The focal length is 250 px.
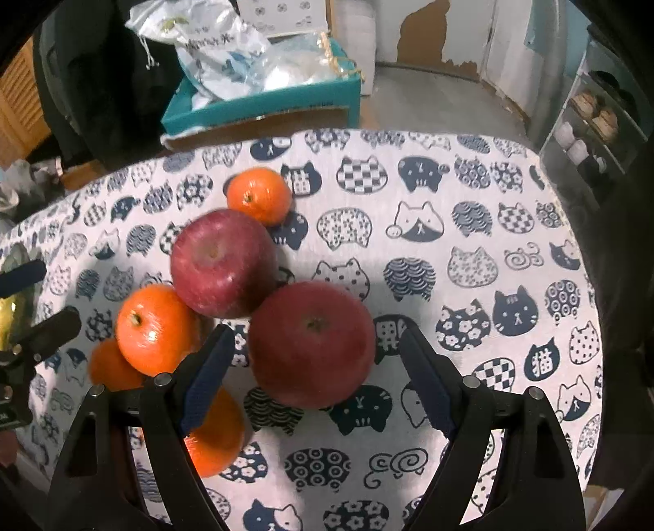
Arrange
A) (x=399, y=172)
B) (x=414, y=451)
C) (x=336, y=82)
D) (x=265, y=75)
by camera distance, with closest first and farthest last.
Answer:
(x=414, y=451)
(x=399, y=172)
(x=336, y=82)
(x=265, y=75)

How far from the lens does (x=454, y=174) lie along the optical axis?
189 millimetres

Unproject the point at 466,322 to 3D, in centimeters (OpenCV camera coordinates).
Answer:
(10.5, 4.1, 15.0)

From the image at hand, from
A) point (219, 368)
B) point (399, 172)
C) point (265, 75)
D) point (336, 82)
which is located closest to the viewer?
point (219, 368)

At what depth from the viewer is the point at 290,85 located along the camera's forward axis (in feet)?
1.152

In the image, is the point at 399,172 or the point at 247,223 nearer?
the point at 247,223

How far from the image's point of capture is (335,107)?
0.359 metres

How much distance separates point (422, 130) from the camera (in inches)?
31.41

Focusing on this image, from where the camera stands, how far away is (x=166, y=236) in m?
0.202

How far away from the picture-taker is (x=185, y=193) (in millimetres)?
210

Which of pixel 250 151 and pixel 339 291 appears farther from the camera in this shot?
pixel 250 151

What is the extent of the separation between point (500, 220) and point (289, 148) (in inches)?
7.78

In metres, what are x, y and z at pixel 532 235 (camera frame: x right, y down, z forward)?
(0.190, -0.025, 0.160)

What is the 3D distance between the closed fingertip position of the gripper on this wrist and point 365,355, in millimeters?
29

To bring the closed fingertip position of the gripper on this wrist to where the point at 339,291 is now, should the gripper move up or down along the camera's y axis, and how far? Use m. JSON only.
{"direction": "up", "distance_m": 0.023}

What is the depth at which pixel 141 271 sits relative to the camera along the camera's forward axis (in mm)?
190

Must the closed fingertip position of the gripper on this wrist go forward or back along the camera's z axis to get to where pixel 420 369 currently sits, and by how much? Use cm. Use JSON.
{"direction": "back", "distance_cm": 4.1}

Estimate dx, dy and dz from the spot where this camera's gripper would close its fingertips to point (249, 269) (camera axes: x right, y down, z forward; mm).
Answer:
(-36, -34, 0)

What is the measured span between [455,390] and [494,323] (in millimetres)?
109

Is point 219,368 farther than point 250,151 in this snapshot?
No

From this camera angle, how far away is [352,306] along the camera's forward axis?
4.68 inches

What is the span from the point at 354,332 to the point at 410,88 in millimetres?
1315

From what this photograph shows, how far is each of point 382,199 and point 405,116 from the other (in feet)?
2.935

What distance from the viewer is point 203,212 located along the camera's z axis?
20.5 cm

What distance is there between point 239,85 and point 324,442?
0.524 metres

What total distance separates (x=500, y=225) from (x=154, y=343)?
0.271 meters

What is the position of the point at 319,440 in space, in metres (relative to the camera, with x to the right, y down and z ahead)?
(0.002, 0.111, 0.131)
